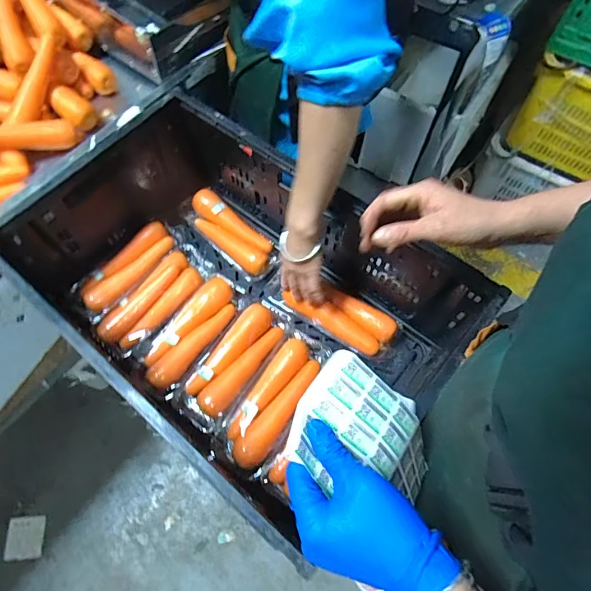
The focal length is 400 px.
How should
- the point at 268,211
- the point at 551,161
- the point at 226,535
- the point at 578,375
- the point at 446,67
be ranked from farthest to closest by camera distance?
1. the point at 446,67
2. the point at 551,161
3. the point at 226,535
4. the point at 268,211
5. the point at 578,375

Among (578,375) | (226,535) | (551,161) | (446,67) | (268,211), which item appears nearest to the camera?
(578,375)

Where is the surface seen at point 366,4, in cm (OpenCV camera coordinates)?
(6.5, -27.4, 39.1)

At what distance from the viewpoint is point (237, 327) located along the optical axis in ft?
2.163

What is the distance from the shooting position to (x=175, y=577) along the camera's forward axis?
3.298 ft

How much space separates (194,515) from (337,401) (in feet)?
3.274

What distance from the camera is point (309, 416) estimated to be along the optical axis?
30.0 cm

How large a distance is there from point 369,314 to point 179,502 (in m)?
0.828

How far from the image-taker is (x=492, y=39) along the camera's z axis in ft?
2.617

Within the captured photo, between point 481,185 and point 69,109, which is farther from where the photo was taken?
point 481,185

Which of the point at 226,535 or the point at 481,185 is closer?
the point at 226,535

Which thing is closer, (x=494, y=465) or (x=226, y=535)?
(x=494, y=465)

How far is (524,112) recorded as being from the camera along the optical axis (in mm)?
1225

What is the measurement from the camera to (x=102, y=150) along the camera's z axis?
60.6cm

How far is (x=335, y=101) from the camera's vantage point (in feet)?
1.419

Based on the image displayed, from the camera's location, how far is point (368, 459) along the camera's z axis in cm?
30.1

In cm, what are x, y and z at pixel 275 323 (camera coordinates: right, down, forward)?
(-4.0, 5.0, 70.7)

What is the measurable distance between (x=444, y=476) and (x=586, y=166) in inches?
49.08

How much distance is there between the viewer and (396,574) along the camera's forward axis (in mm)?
231

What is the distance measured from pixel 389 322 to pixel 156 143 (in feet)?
1.652

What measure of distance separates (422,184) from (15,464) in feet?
4.343

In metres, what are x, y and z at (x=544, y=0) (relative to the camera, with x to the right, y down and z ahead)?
(0.702, -0.839, 1.226)

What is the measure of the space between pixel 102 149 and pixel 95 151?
0.035 ft
